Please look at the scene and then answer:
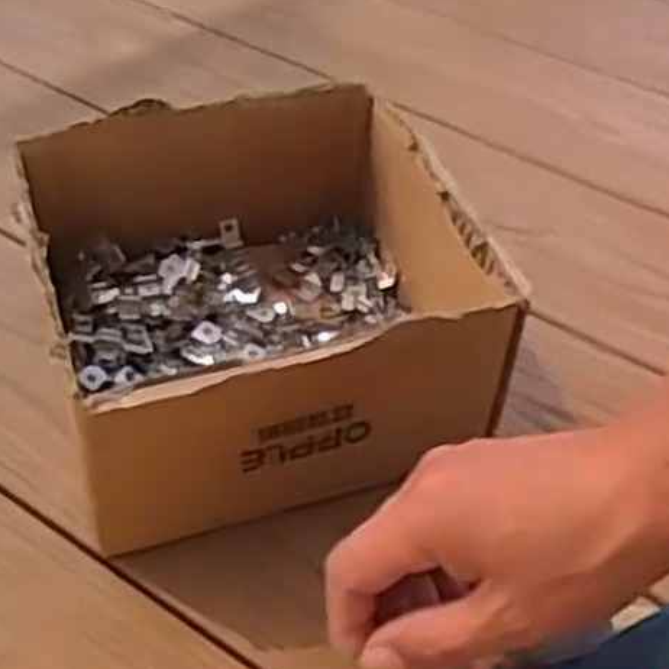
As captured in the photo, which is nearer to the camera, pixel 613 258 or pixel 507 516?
pixel 507 516

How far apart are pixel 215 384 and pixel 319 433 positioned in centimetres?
7.9

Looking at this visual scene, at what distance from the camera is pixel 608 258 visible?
0.730 metres

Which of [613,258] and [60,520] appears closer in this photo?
[60,520]

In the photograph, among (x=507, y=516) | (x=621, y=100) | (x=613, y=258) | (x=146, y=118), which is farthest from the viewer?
(x=621, y=100)

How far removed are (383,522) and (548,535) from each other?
0.059m

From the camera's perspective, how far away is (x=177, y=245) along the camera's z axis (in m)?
0.653

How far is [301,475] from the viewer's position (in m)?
0.552

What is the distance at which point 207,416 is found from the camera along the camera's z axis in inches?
19.14

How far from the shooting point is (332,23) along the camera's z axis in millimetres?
892

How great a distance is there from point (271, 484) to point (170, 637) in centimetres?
8.5

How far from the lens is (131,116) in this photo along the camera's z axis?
0.587 m

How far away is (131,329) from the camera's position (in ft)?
1.938

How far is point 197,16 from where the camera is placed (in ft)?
2.969

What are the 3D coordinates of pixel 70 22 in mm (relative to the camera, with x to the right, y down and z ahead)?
(-217, -257, 890)

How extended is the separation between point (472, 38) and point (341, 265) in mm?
324

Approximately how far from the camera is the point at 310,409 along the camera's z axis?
51.6 cm

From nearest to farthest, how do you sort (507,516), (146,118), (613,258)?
(507,516)
(146,118)
(613,258)

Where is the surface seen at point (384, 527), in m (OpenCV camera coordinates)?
(0.018, 0.070, 0.417)

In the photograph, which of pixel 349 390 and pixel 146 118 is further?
pixel 146 118

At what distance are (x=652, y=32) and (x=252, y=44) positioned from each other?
13.03 inches

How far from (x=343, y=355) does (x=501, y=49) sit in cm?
48.2

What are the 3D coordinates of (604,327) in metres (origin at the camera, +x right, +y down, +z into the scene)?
(0.158, -0.005, 0.672)
